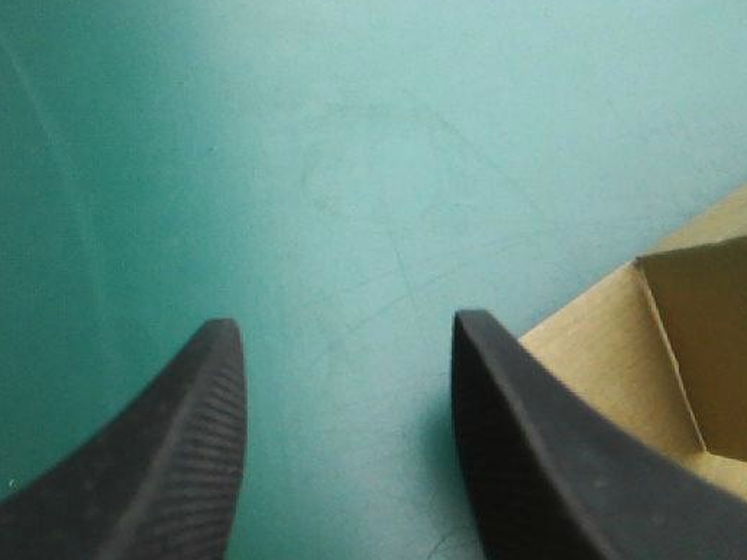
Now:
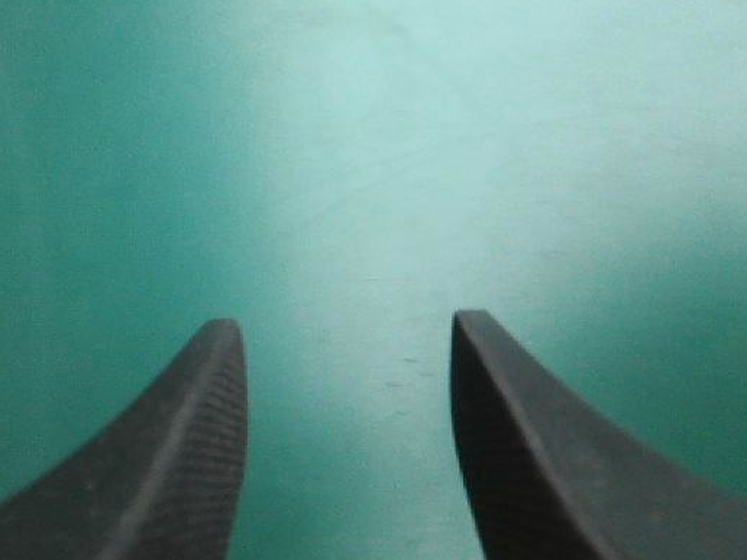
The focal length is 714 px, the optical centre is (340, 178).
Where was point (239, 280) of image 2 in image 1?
[293, 369]
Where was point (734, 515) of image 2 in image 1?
on the gripper
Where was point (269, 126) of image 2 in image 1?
[321, 214]
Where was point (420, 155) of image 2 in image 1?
[468, 249]
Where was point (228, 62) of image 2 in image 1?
[280, 151]
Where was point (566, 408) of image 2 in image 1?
on the gripper
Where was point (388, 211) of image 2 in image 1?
[439, 304]
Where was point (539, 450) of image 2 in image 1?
on the gripper
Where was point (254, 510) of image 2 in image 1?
out of view
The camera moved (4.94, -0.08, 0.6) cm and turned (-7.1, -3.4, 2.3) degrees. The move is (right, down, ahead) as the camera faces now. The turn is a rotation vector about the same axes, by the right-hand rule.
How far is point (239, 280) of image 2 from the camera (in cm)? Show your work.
In image 1: (293, 369)
Lens distortion: small
With the camera's turn undone = (293, 369) rotated by (7.1, 3.4, -2.3) degrees = (342, 277)
Shift in x = 342 - 239 = 103 px
Pixels from centre = 342 - 340 = 2 px
Depth = (focal length * move right - pixels from centre * move ahead) / shift = (714 * 4.94 - 2 * 0.6) / 103 = (3527.16 - 1.2) / 103 = 3525.96 / 103 = 34.2 cm
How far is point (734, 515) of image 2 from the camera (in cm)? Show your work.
In image 1: it moves with the camera, so can't triangulate
Estimated depth ~ 6.4 cm
